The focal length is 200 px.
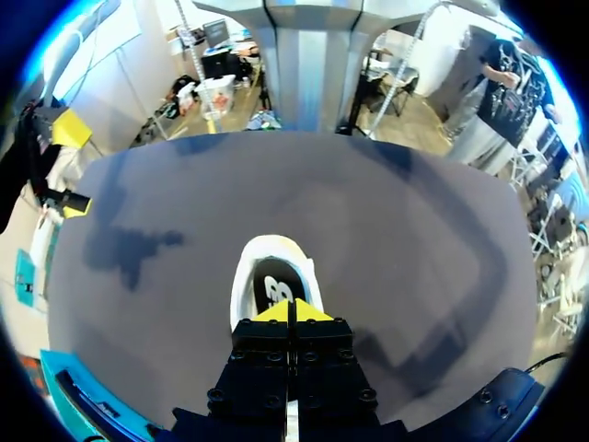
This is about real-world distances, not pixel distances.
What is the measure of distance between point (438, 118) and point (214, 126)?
2.749 m

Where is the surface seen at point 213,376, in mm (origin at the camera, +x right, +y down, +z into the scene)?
(-113, 216, 199)

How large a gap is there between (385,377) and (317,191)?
1.042ft

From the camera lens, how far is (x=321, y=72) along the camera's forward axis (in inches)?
17.84

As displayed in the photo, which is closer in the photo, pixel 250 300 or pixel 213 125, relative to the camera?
pixel 250 300

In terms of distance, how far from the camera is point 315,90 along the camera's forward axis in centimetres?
51.8

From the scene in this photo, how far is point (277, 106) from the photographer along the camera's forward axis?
67.7 cm

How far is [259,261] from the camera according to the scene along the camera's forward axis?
0.557 feet

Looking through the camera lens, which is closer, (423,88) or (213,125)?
(213,125)

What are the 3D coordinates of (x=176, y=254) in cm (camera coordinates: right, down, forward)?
(-19.3, 4.8, 27.8)

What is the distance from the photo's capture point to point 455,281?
0.803ft

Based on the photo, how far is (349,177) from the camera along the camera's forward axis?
1.091ft

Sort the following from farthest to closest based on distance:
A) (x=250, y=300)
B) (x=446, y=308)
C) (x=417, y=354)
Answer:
(x=446, y=308), (x=417, y=354), (x=250, y=300)

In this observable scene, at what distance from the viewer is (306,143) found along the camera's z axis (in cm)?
37.1

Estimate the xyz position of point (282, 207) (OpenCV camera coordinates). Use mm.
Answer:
(-18, -28, 309)

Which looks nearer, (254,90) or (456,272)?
(456,272)

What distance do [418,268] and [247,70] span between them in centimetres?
255.3

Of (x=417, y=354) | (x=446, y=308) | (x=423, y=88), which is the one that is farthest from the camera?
(x=423, y=88)

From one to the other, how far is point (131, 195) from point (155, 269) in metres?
0.216

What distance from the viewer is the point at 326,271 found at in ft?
0.872

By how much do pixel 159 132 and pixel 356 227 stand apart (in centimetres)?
235.6

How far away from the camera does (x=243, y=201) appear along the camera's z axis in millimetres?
316
